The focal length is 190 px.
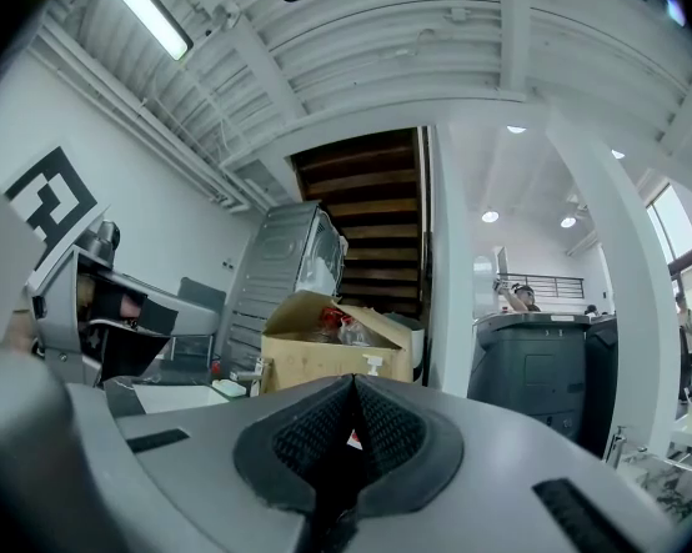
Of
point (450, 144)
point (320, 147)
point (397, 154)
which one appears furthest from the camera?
point (320, 147)

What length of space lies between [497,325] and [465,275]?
29.3cm

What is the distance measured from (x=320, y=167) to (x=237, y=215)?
1.602 m

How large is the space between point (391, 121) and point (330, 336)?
4.843 ft

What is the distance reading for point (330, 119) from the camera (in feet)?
3.875

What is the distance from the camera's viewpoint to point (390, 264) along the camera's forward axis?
2104 millimetres

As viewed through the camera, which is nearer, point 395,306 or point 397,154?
point 397,154

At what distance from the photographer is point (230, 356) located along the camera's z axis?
1037mm

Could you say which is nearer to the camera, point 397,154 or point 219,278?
point 397,154

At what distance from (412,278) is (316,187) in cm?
142.7

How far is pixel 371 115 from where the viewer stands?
110.3 cm

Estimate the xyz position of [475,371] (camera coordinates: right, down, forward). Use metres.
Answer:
(0.598, 0.440, 0.701)

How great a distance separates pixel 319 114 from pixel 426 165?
1020 mm

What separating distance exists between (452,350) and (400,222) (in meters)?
1.467

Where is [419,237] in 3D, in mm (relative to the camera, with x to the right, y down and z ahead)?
(705, -382, 1733)

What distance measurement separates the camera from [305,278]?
1112 millimetres

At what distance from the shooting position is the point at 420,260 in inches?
73.67

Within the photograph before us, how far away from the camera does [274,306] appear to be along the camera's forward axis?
1.025m

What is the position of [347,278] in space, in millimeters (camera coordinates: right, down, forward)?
(23, 31, 2362)

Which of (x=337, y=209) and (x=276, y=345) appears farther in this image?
(x=337, y=209)

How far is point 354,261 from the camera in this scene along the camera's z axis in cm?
219.5

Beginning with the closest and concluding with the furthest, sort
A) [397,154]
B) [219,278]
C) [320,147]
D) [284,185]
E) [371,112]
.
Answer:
[371,112]
[397,154]
[320,147]
[284,185]
[219,278]

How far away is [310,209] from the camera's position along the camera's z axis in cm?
120.0
